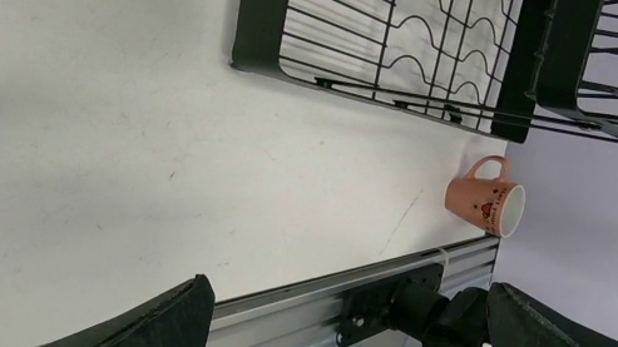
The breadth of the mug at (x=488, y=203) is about 87 millimetres.
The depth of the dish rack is 513 millimetres.
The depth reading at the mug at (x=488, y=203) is 604 millimetres.
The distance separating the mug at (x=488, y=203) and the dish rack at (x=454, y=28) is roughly 209 millimetres.
